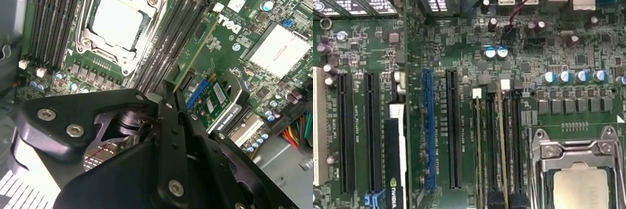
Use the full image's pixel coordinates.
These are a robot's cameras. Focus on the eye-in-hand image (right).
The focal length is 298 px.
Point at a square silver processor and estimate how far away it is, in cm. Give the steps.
Location: (581, 195)
Endpoints: (553, 194), (609, 194)
Apparent size = 609 - 553 = 56 px
Physical size ≈ 4.4 cm
Distance = focal length * physical size / apparent size = 298 * 4.4 / 56 = 23.4 cm
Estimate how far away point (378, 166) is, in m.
0.223
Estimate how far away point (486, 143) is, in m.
0.231
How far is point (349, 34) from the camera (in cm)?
22.9
